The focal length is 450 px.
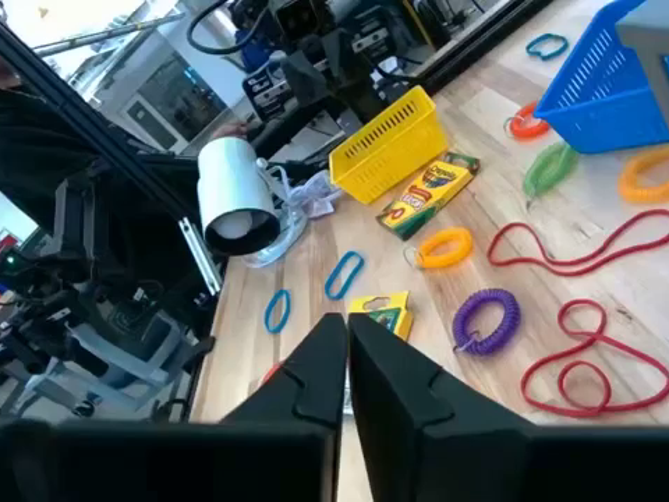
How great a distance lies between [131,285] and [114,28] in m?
4.368

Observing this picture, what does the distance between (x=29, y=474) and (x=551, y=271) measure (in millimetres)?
347

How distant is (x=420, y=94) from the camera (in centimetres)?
59.8

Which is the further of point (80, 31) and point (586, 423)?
point (80, 31)

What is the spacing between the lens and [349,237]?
56.8 centimetres

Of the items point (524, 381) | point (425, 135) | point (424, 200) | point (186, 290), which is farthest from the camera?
point (186, 290)

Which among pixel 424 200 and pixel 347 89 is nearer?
pixel 424 200

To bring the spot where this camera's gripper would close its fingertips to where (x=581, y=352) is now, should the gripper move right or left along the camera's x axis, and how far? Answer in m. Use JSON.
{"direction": "right", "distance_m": 0.142}

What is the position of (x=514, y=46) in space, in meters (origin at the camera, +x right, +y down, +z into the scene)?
(0.247, -0.281, 0.638)

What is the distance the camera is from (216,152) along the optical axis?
0.664 metres

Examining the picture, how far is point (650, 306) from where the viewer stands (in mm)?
269

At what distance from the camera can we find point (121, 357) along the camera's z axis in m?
1.582

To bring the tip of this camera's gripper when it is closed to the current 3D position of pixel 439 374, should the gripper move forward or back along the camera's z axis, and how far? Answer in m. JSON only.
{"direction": "back", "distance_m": 0.036}

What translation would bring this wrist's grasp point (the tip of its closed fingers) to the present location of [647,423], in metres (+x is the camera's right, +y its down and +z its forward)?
(0.150, 0.065, 0.120)

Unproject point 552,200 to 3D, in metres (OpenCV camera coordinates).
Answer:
(0.177, -0.041, 0.381)

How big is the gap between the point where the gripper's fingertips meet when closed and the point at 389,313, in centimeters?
29.1

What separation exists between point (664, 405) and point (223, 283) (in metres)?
0.620

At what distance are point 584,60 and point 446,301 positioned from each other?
0.241 m

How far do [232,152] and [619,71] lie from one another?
0.471 metres

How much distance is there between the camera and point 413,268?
1.445ft

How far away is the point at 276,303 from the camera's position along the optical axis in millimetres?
571

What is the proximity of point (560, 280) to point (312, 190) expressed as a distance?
1.306 ft

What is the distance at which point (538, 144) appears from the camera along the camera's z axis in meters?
0.448

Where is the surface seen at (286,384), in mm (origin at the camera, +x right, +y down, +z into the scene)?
(-7, 20, 69)

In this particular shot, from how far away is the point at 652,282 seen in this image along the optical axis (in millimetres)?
279

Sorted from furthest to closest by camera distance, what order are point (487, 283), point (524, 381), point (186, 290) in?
point (186, 290) > point (487, 283) > point (524, 381)

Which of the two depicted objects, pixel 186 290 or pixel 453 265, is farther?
pixel 186 290
